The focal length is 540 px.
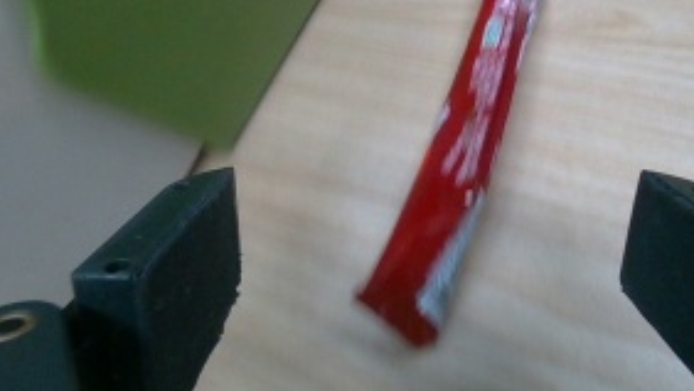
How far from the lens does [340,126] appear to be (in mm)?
175

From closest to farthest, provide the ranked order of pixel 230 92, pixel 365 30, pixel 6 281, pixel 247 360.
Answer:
pixel 6 281, pixel 247 360, pixel 230 92, pixel 365 30

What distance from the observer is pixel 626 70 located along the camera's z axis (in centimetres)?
16.9

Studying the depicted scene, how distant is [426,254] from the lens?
14.4cm

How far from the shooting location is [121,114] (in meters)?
0.14

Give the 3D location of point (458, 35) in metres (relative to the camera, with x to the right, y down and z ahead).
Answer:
(0.040, -0.057, 0.188)

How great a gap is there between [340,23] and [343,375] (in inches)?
5.05

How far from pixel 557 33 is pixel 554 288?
9.4cm

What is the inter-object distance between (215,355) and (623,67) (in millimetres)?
153

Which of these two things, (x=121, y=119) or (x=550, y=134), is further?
(x=550, y=134)

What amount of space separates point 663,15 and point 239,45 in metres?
0.14

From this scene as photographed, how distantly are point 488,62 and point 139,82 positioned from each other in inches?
3.96

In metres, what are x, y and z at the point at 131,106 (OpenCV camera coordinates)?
(-0.053, -0.022, 0.136)

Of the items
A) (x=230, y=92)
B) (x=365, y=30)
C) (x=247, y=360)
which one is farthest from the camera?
(x=365, y=30)

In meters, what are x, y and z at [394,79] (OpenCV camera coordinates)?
(0.017, -0.040, 0.182)

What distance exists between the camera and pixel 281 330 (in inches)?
5.68

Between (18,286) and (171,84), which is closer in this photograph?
(18,286)

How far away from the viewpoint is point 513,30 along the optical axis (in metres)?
0.17

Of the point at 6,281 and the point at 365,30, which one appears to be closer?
the point at 6,281

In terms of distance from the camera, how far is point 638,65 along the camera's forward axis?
0.554 ft

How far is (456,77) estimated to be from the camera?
166 mm

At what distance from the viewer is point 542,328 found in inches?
5.24

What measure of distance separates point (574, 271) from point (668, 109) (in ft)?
0.21
